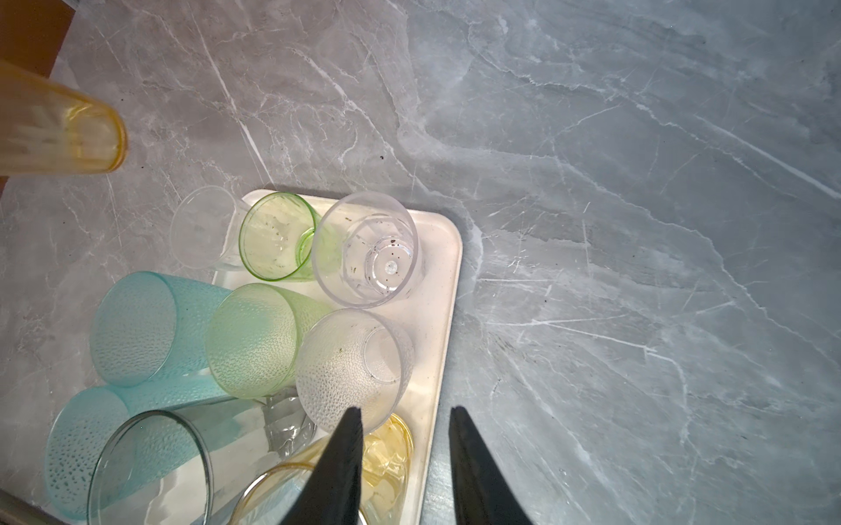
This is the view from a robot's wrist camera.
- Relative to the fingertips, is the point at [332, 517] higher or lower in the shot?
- lower
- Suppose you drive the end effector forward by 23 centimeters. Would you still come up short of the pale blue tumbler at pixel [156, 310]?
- no
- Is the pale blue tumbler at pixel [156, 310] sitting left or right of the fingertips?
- left
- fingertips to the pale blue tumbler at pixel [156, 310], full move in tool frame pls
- 18.5 centimeters to the left, 4.5 centimeters down, 11.6 centimeters forward
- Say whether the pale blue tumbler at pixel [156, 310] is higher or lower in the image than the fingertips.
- higher
